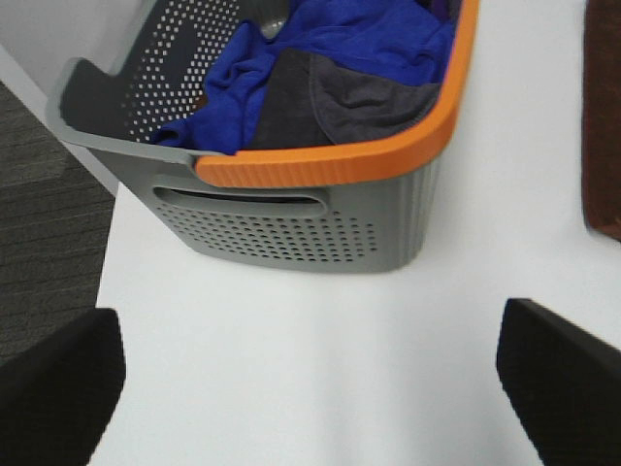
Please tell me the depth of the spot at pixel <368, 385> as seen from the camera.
About 0.373 m
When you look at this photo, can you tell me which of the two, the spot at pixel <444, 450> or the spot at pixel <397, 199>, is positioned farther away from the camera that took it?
The spot at pixel <444, 450>
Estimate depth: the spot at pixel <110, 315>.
About 0.113 m
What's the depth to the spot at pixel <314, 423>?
About 0.367 m
